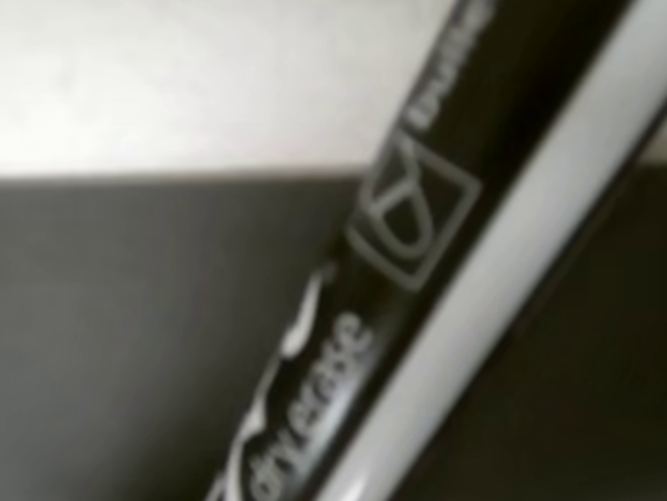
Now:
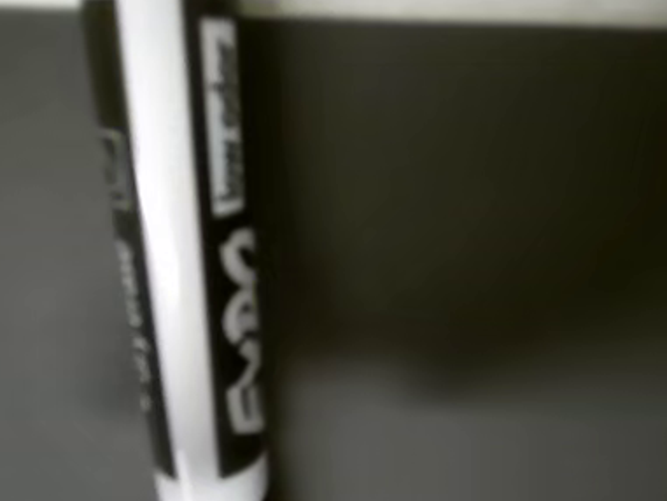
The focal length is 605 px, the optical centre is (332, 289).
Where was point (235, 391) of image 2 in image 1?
moved
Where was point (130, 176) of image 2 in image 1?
moved
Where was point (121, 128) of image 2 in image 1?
moved
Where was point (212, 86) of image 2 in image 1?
moved
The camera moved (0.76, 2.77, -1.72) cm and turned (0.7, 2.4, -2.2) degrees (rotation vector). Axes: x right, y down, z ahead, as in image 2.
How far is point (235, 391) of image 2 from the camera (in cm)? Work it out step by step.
Same point in image 1: it moved, so can't triangulate
Depth by eye ≈ 8.6 cm
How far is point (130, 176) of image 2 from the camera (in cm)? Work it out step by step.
Same point in image 1: it moved, so can't triangulate
Depth by eye ≈ 7.3 cm
